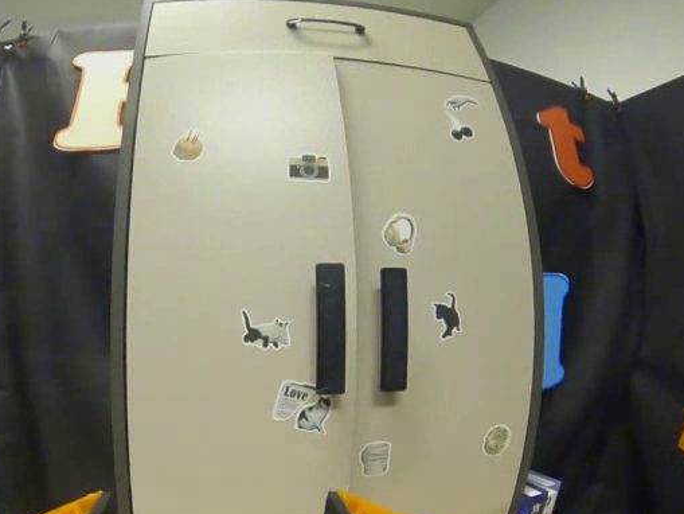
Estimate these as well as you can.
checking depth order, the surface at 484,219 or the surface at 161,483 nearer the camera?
The surface at 161,483.
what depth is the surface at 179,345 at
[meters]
Approximately 0.392 m.
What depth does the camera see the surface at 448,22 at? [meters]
Approximately 0.610 m.
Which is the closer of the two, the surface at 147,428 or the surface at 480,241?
The surface at 147,428.
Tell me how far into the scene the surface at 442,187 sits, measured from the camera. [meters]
Approximately 0.500 m.
